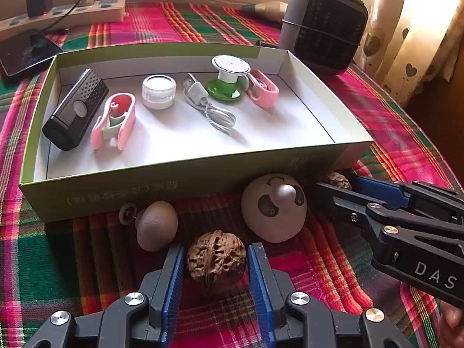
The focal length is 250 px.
The Euclidean distance from the walnut at pixel (216, 256) to the pink clip at pixel (117, 120) measures 11.4 centimetres.
Comparing the box at pixel (207, 164) and the pink clip at pixel (117, 120), the smaller distance from the camera belongs to the box.
The distance between the camera and the walnut at pixel (216, 256) comes out to 11.0 centimetres.
